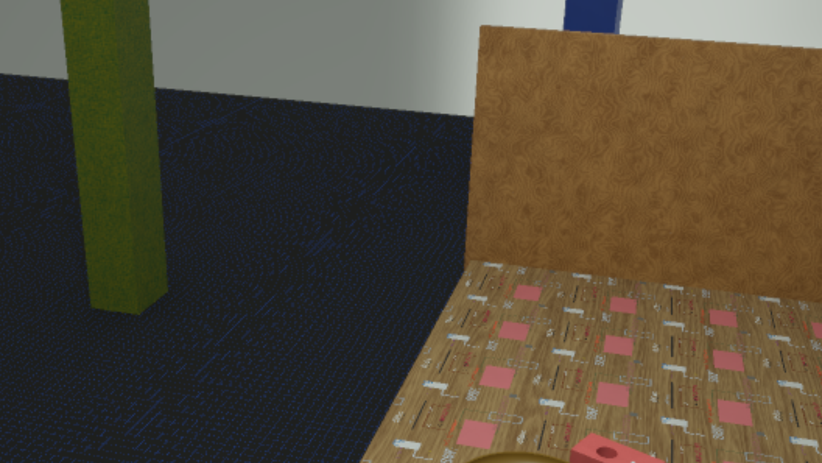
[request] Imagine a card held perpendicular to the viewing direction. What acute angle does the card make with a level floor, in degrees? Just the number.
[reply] 71
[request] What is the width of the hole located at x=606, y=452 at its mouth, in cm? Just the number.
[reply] 2.3
